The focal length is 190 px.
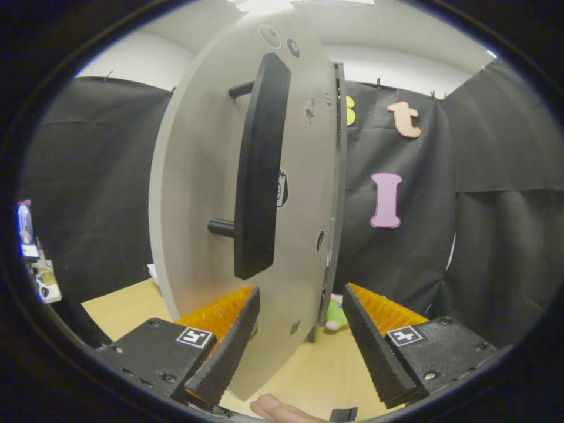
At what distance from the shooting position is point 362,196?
0.85 meters

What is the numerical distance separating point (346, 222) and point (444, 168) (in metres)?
0.64

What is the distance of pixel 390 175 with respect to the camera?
2.603ft

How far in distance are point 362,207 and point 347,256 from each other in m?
0.29

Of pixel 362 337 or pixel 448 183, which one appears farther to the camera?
pixel 448 183

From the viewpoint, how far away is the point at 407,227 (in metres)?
0.77

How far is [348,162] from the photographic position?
870mm

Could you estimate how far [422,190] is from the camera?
0.73 metres

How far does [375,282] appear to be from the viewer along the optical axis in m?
0.83

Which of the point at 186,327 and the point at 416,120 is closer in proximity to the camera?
the point at 186,327

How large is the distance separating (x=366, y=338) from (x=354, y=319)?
0.03 m

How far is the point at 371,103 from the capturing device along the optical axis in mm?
793

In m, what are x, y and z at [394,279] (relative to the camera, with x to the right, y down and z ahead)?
(0.575, 0.408, 0.790)

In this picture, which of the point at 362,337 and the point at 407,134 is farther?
the point at 407,134

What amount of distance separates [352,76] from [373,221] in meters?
1.01

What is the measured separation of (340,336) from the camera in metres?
0.48

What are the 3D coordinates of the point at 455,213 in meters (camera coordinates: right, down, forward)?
(0.869, 0.009, 0.649)

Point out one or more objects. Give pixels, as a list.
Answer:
- wooden table (120,311)
- long black vertical handle (260,170)
- grey shoe cabinet door (196,194)
